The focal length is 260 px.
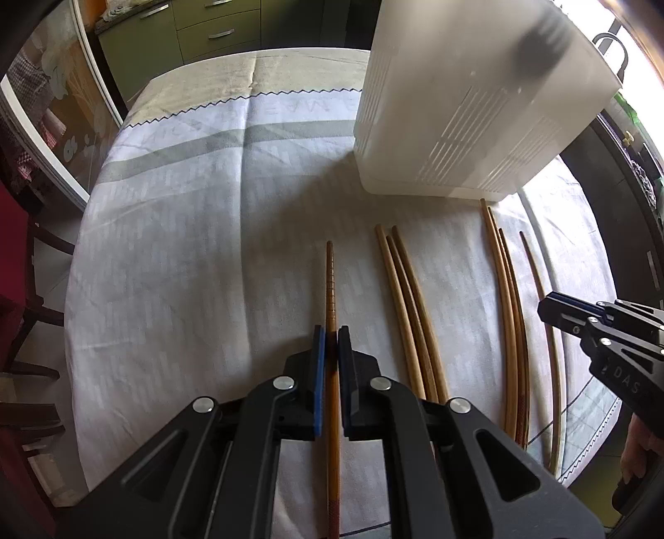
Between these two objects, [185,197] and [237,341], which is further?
[185,197]

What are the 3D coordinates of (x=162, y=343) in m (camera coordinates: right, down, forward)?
(-0.094, 0.040, 0.118)

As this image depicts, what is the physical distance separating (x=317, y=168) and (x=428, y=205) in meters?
0.081

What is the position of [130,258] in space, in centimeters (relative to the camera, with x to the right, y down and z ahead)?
(-13.0, -0.8, 13.0)

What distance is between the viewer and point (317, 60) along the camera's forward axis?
0.746ft

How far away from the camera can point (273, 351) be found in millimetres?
126

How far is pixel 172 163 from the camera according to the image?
15.7 cm

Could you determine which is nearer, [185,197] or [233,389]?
[233,389]

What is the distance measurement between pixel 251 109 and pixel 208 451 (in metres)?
0.234

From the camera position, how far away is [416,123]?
10.1cm

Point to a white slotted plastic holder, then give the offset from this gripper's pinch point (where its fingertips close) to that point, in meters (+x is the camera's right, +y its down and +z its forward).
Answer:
(473, 103), offset (0.066, -0.112, -0.046)

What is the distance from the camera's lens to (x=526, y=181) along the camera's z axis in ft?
0.472

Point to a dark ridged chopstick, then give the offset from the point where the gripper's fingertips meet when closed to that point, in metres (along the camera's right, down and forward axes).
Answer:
[329, 282], offset (0.000, -0.029, 0.008)

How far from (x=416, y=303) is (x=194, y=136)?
0.685 feet

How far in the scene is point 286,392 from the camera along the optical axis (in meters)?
0.073

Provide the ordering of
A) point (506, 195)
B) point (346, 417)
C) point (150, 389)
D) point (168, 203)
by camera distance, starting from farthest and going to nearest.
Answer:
point (506, 195)
point (168, 203)
point (150, 389)
point (346, 417)

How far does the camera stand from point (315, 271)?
0.142 meters

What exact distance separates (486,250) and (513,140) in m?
0.084

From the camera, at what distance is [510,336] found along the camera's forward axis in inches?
5.47
